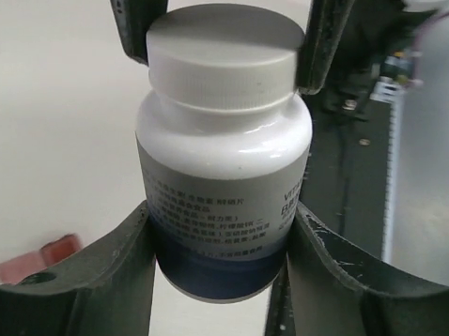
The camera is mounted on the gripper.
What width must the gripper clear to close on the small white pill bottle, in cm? Measured across, the small white pill bottle comes to 4.7 centimeters.
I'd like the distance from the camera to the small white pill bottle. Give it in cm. The depth of the small white pill bottle is 8.9 centimeters.
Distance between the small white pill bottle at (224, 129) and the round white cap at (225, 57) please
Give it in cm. The straight-line distance between the small white pill bottle at (224, 129) and the round white cap at (225, 57) is 1.7 centimeters.
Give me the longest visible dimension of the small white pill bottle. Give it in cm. In real life, the small white pill bottle is about 9.8 centimeters long.
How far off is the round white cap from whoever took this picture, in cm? In this image, the depth of the round white cap is roughly 8.1 centimeters.
